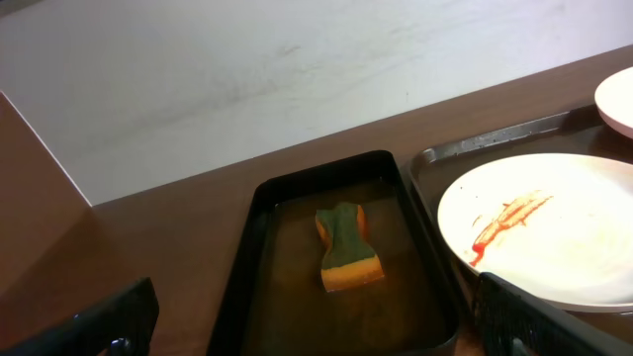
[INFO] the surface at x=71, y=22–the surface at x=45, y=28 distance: 4.7 cm
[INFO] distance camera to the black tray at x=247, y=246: 36.7 cm
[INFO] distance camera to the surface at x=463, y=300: 24.2 cm
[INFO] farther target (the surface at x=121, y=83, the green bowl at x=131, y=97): not in the image
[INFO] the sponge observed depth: 30.8 cm
